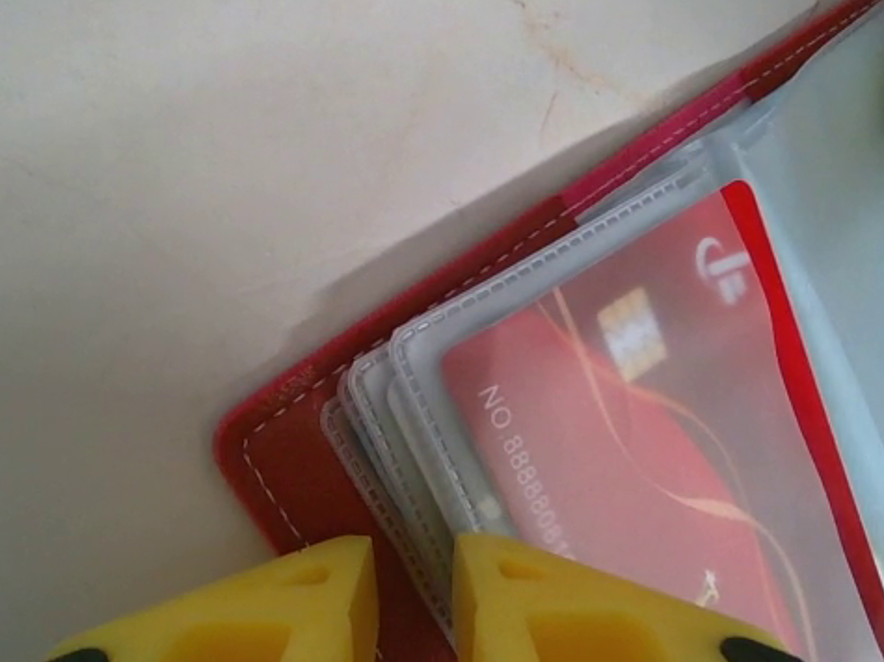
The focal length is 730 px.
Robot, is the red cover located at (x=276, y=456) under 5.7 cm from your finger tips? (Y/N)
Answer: Y
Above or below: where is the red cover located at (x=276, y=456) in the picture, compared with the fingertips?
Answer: Above
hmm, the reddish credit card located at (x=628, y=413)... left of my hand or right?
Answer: Right
